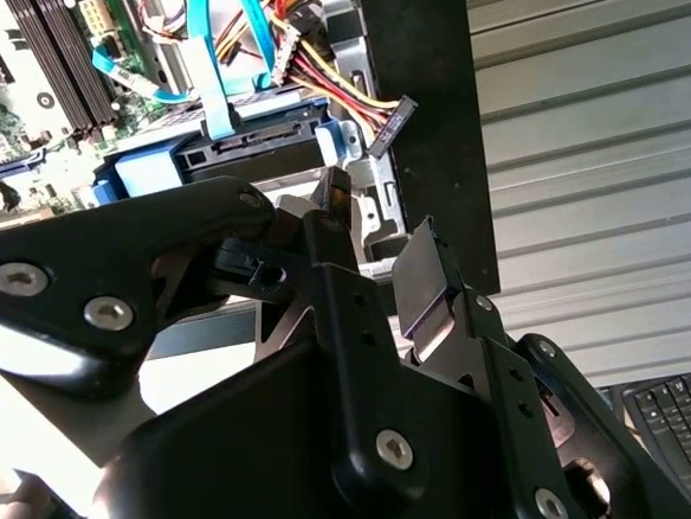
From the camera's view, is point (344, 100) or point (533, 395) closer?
point (533, 395)

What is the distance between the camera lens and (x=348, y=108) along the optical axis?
173 mm

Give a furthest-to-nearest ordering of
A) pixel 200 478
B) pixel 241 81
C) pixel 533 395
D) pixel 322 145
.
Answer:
pixel 241 81 → pixel 322 145 → pixel 533 395 → pixel 200 478

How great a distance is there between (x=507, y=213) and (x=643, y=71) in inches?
5.33

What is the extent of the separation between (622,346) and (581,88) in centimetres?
25.6

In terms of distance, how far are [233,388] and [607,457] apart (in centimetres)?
7.7

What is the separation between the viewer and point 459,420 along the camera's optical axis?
0.09 m

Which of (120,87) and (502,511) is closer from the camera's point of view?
(502,511)

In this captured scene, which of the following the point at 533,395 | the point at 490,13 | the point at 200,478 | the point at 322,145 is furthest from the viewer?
the point at 490,13

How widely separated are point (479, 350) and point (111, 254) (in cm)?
7.4

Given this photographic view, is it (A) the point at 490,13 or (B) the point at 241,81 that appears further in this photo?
(A) the point at 490,13

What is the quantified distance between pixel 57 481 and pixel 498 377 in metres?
0.07

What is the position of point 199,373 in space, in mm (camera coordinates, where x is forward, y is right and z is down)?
(475, -148, 116)

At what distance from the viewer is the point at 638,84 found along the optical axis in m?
0.33

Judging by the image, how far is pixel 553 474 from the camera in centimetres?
7.6

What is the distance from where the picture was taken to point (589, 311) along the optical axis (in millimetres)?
428

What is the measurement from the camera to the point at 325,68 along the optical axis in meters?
0.16

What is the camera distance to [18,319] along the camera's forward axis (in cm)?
6.1

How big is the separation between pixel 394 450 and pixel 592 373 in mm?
472

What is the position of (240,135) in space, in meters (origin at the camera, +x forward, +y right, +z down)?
(0.202, -0.045, -0.054)

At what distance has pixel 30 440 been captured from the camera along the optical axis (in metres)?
0.06

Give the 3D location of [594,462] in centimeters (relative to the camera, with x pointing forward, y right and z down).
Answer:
(9.7, 5.2, 4.2)

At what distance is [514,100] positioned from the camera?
337 mm
